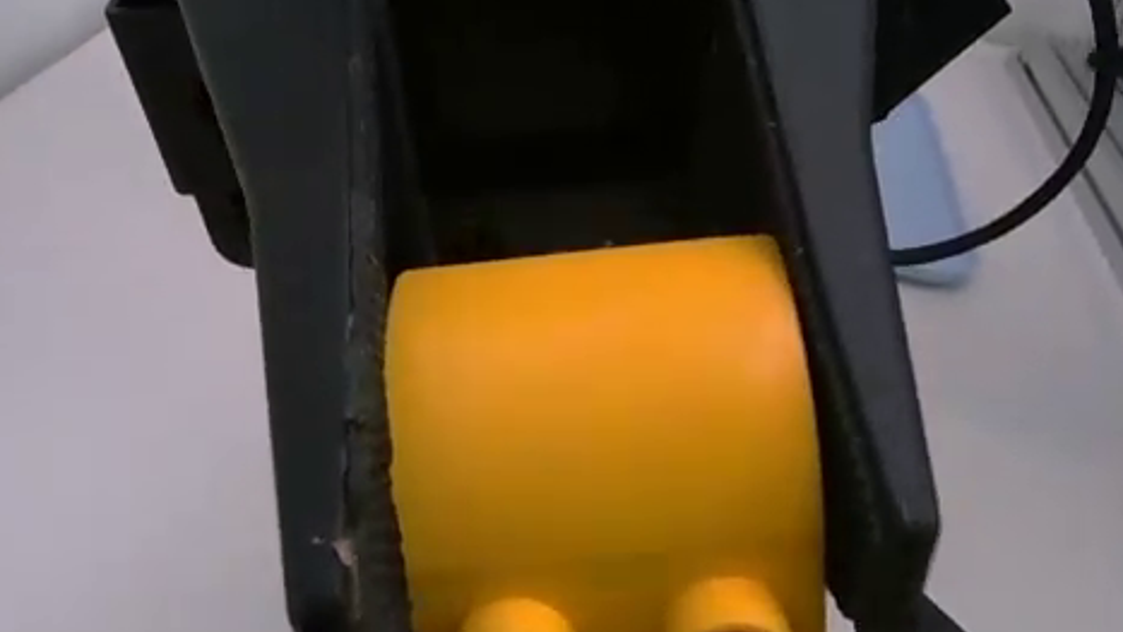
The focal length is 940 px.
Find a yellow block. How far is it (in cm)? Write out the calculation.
Pixel: (611, 486)
Edges: (409, 575), (821, 538)
Apparent size = √((821 - 409)² + (575 - 538)²) = 414 px
Actual size ≈ 2.9 cm
Depth = focal length · actual size / apparent size = 940 · 2.9 / 414 = 6.6 cm
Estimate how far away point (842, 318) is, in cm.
6.8
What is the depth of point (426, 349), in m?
0.068
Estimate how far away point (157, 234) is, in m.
0.447
